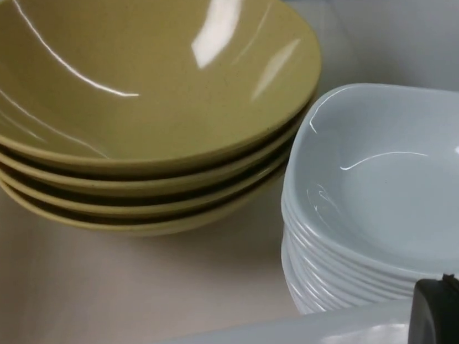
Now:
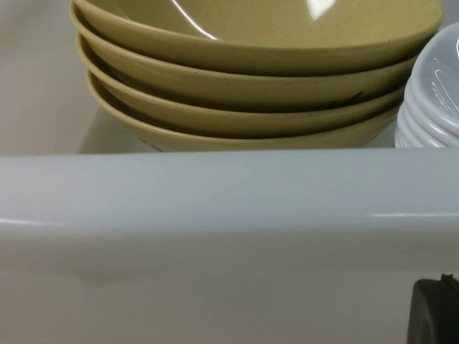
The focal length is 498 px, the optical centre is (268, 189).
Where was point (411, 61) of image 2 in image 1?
[290, 129]
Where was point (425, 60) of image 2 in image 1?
[299, 147]
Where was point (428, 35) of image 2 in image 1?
[302, 105]
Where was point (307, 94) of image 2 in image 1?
[199, 184]
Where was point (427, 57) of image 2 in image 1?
[301, 142]
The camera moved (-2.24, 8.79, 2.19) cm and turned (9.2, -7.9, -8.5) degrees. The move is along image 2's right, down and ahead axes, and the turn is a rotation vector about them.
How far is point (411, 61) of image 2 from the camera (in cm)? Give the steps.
In image 1: (290, 129)
Lens distortion: small
With the camera's turn undone = (290, 129) rotated by (-9.2, 7.9, 8.5) degrees = (362, 218)
Parallax in y = 218 − 61 = 157 px
Pixels from centre = 218 − 189 = 29 px
Depth = (focal length × move down − pixels from centre × move ahead) / parallax = (498 × 8.79 − 29 × 2.19) / 157 = (4377.42 − 63.51) / 157 = 4313.91 / 157 = 27.5 cm
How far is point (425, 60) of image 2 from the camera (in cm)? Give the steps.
In image 1: (299, 147)
Lens distortion: small
With the camera's turn undone = (299, 147) rotated by (-9.2, 7.9, 8.5) degrees = (369, 237)
Parallax in y = 237 − 60 = 177 px
Pixels from centre = 237 − 189 = 48 px
Depth = (focal length × move down − pixels from centre × move ahead) / parallax = (498 × 8.79 − 48 × 2.19) / 177 = (4377.42 − 105.12) / 177 = 4272.3 / 177 = 24.1 cm
